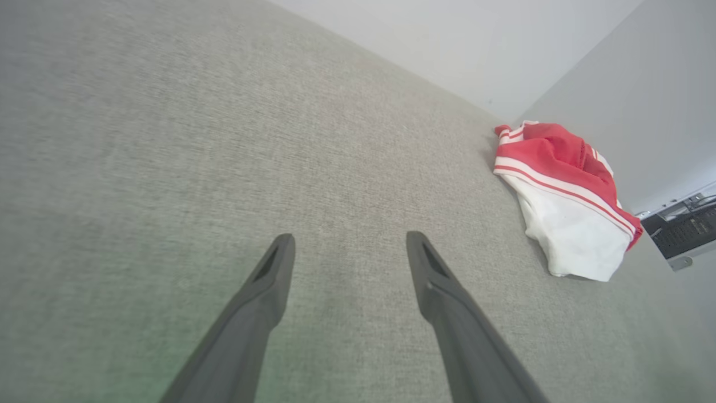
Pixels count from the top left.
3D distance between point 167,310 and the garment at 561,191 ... 32.5cm.
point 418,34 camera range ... 52.9cm.
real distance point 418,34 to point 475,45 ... 12.3cm.
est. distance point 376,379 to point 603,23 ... 74.7cm.
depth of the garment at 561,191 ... 27.5cm.
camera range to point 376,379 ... 13.4cm.
